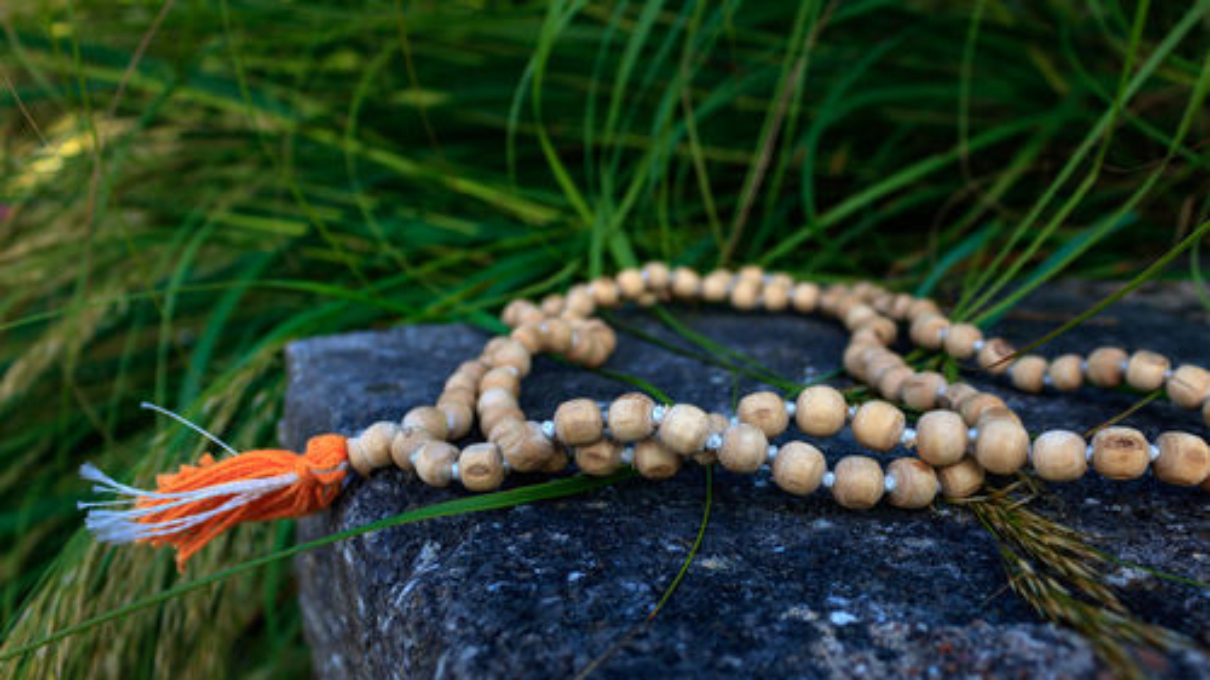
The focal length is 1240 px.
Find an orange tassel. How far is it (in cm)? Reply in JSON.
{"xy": [219, 494], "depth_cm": 20.4}
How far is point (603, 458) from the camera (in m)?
0.207
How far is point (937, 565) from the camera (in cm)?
18.7
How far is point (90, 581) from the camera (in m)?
0.247
